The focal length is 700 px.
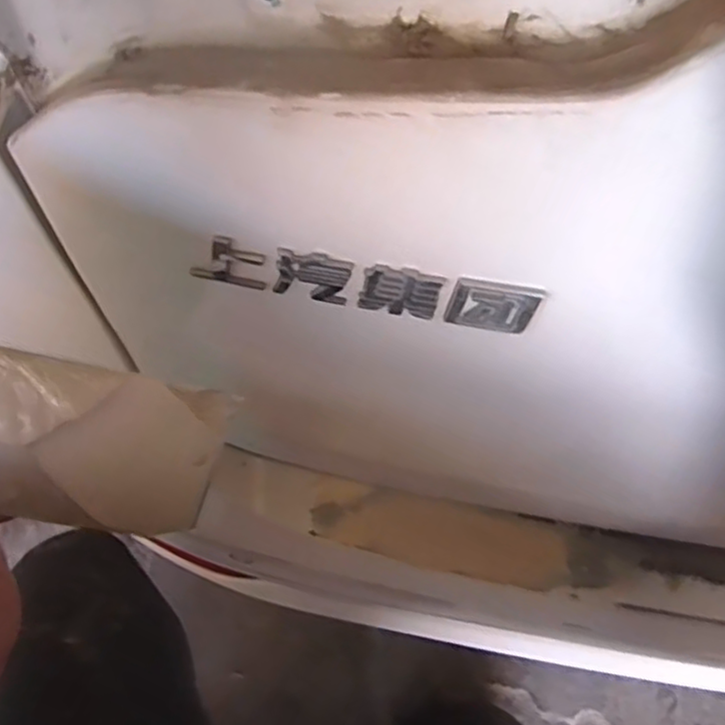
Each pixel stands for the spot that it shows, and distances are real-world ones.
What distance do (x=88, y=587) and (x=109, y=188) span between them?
1.628 ft

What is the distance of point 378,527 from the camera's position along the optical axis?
0.420 metres

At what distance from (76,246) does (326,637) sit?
0.724m

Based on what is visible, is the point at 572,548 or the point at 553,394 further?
the point at 572,548

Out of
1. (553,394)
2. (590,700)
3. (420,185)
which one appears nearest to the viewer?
(420,185)

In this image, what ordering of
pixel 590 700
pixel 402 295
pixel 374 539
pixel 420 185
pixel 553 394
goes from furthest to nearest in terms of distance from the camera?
pixel 590 700, pixel 374 539, pixel 553 394, pixel 402 295, pixel 420 185

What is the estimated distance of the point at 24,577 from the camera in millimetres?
662

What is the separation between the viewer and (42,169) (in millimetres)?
295

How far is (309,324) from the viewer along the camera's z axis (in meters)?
0.329

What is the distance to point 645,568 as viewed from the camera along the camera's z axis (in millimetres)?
418

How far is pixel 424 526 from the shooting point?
0.422 m

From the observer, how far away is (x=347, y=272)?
11.77 inches

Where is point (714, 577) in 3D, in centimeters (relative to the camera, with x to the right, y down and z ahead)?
(19.9, 12.4, 41.4)

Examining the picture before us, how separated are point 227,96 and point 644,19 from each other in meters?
0.137

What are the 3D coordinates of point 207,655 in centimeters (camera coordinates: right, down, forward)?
(-20.9, 39.5, 90.1)

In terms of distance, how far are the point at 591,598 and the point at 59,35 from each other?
39.3 centimetres

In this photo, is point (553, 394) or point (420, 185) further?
point (553, 394)

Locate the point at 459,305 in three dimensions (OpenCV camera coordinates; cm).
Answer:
(4.0, -2.3, 30.1)

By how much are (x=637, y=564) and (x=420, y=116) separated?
30.2 cm

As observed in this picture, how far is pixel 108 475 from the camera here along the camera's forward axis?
249 mm

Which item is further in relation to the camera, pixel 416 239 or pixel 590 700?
pixel 590 700

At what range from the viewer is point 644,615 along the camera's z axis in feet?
1.389

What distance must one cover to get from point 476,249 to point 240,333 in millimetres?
123
